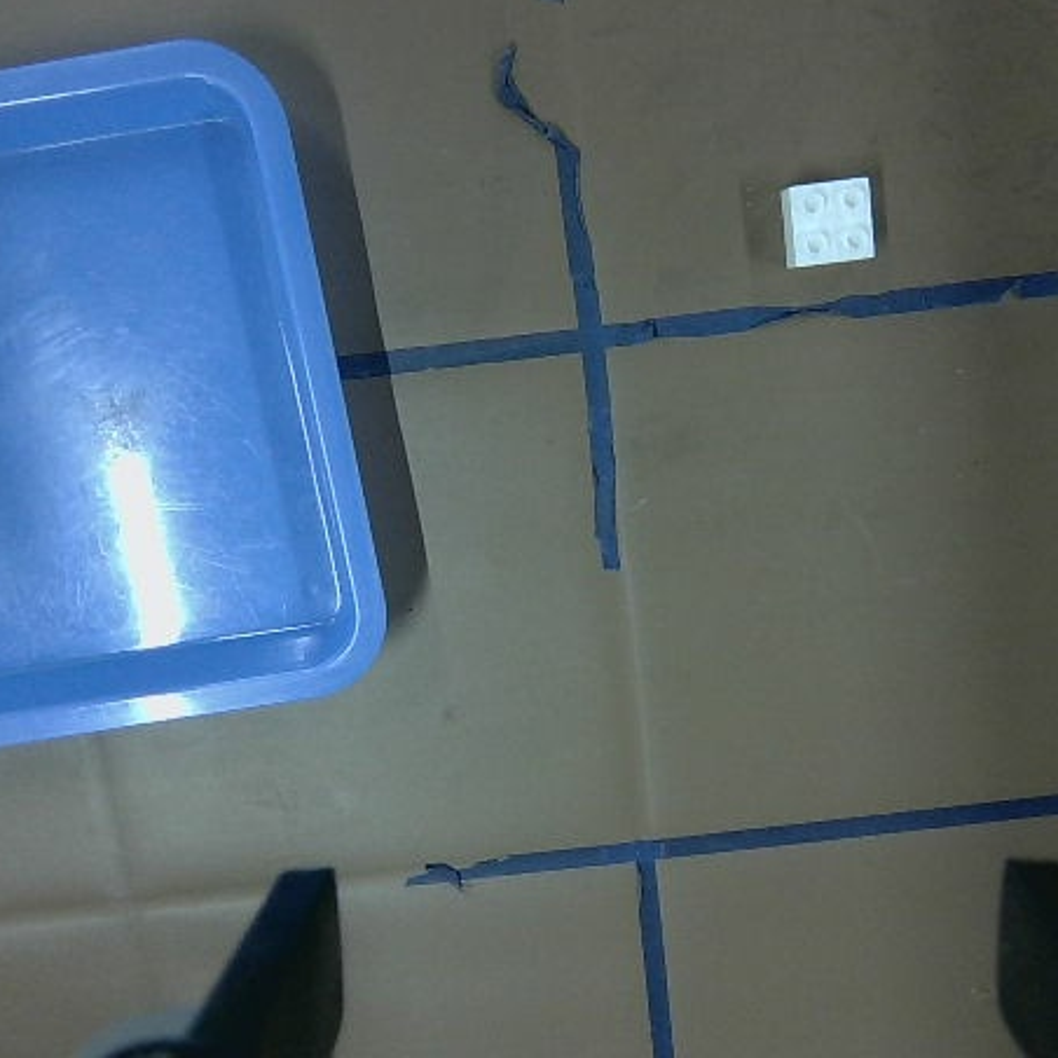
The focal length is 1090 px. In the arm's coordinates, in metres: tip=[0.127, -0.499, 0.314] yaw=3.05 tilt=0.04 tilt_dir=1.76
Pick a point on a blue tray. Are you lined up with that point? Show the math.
Blue tray: pixel (97, 502)
Spot straight below the gripper: (605, 523)
Error right in the picture ≈ -0.219 m
Error up in the picture ≈ 0.016 m
Picture right, in the arm's axes = (cos(yaw), sin(yaw)) = (cos(3.05), sin(3.05)) = (-0.996, 0.091)
Picture up, in the arm's axes = (-sin(yaw), cos(yaw)) = (-0.091, -0.996)
Move = error right × picture right + error up × picture up = -0.219 × (-0.996, 0.091) + 0.016 × (-0.091, -0.996) = (0.217, -0.036) m
Goal = tip + move = (0.127, -0.499) + (0.217, -0.036) = (0.344, -0.535) m
Length of the move = √(0.217² + (-0.036)²) = 0.220 m
Lined up (within 0.02 m)? 0.220 ≥ 0.02, so no
